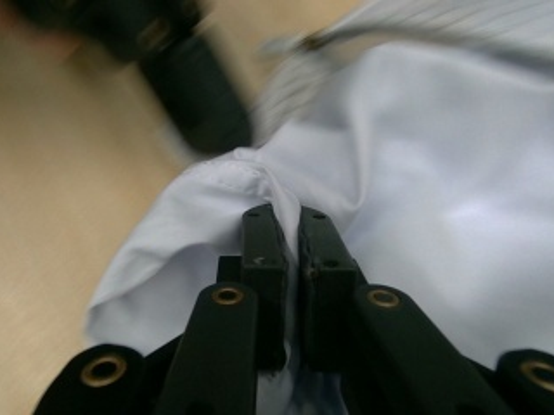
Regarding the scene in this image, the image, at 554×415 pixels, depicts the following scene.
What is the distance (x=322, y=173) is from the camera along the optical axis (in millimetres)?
136

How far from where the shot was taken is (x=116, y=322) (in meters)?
0.10

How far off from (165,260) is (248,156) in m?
0.05

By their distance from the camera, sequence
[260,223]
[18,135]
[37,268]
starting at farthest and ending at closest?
[18,135], [37,268], [260,223]

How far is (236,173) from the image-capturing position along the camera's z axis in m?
0.12

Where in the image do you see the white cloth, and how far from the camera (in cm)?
(466,173), 15.2 cm

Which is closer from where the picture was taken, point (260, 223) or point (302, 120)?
point (260, 223)

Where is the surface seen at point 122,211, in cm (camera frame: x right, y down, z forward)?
(-5.9, 0.2, 13.9)

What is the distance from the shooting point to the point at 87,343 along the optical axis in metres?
0.10

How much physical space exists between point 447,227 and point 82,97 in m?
0.16

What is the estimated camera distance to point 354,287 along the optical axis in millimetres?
74

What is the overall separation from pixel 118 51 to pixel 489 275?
0.13 meters

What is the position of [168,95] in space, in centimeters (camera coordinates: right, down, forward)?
(-3.3, -3.4, 11.3)

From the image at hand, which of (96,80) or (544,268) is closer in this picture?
(544,268)

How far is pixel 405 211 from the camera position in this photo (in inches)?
5.45

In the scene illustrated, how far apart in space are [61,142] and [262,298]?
12.1 centimetres

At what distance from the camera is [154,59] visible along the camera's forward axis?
0.10 meters

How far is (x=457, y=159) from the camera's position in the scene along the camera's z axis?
153mm
